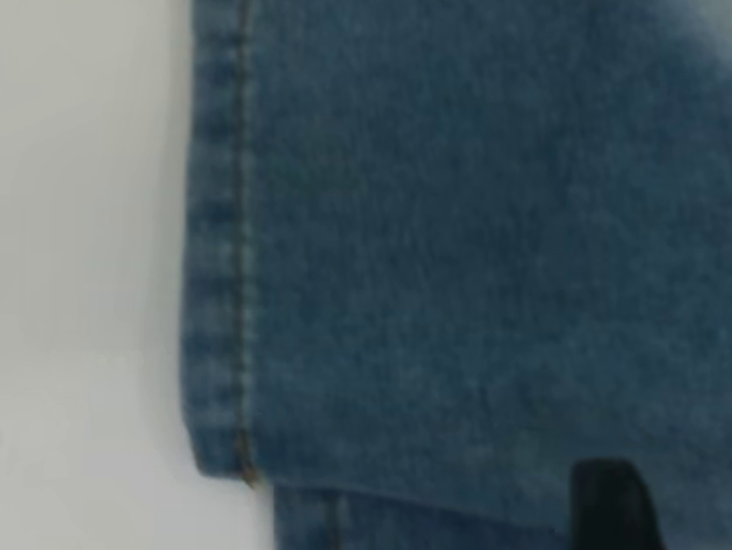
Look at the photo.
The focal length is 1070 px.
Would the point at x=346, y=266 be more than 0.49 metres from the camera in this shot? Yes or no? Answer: no
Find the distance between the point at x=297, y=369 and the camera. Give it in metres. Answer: about 0.274 metres
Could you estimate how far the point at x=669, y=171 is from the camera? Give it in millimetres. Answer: about 281 millimetres
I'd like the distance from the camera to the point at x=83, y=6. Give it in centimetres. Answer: about 30.5 centimetres
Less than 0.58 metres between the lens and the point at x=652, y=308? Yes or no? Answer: yes
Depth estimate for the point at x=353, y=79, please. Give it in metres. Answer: about 0.290 metres
